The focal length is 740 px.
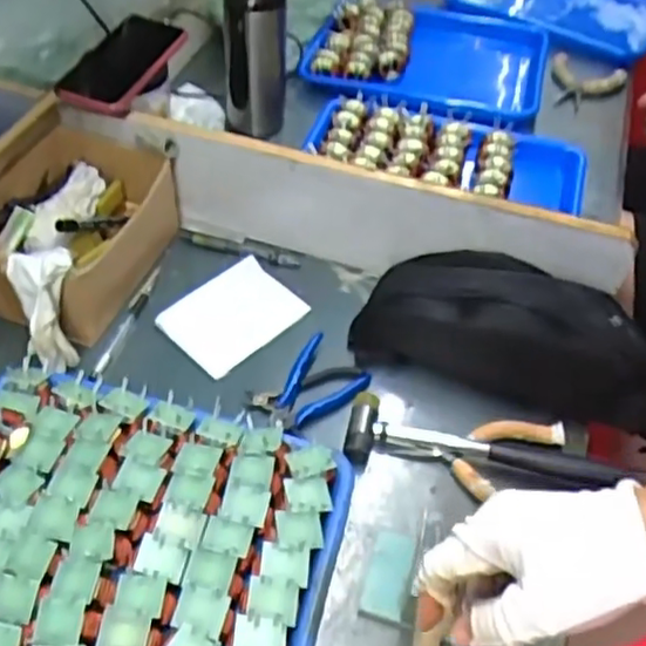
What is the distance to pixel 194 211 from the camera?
839 mm

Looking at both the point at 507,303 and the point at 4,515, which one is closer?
the point at 4,515

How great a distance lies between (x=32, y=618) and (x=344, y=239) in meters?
0.460

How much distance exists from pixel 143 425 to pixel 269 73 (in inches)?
21.92

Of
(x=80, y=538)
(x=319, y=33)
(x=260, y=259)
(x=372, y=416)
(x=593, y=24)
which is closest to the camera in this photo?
(x=80, y=538)

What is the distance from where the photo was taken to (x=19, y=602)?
519 mm

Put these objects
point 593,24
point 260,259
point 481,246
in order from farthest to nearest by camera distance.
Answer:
point 593,24 → point 260,259 → point 481,246

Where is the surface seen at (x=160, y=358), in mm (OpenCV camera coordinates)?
(-165, 35, 742)

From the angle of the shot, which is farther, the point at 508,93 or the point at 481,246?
the point at 508,93

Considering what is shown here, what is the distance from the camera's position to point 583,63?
3.833 ft

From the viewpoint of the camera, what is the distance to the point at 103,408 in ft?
2.074

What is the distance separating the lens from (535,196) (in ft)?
3.190

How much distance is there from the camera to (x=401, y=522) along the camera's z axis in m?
0.613

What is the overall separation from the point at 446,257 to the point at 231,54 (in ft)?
1.363

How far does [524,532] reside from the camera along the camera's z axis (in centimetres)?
38.3

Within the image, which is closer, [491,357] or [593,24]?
[491,357]

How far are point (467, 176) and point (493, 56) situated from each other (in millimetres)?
465

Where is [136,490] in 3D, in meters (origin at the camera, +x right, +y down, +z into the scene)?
(-0.146, 0.131, 0.578)

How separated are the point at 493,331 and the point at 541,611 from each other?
0.333 m

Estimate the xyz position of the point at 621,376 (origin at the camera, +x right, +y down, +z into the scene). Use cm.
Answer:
(26.1, 4.7, 66.8)

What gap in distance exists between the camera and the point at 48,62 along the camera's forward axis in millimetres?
837

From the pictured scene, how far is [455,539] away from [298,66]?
0.873 metres

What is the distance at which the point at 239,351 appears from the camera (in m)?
0.766
